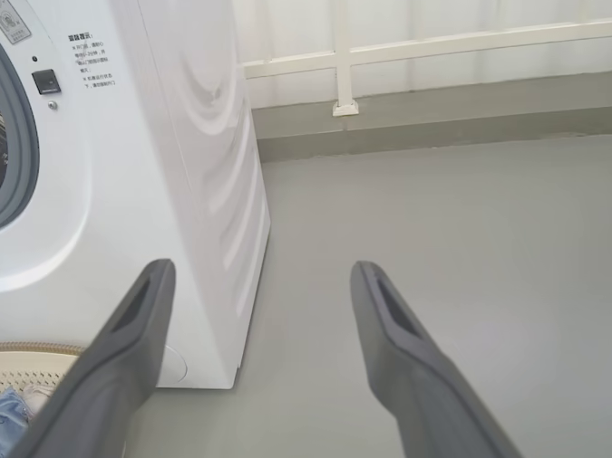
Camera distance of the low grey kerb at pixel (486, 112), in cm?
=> 121.8
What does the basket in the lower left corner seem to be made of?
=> Plastic
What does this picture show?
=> Two grey gripper fingers reach over a smooth grey floor beside a white front-loading washing machine, with a basket of clothes at the lower left and a white railing on a low kerb behind.
